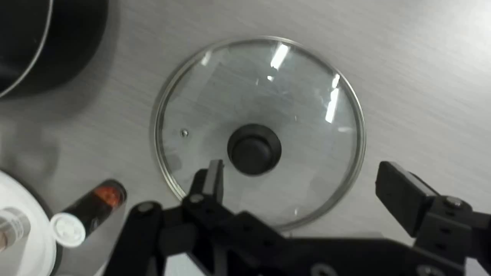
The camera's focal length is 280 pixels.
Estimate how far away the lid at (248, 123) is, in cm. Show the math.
Actual size ~ 25.0 cm
Endpoints: (161, 96), (362, 159)
Size in the image = sqrt((362 - 161)**2 + (159 - 96)**2) = 211 px
Distance = focal length * actual size / size in the image = 280 * 25.0 / 211 = 33.2 cm
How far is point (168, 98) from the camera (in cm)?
34.0
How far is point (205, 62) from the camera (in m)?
0.323
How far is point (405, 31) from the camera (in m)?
0.290
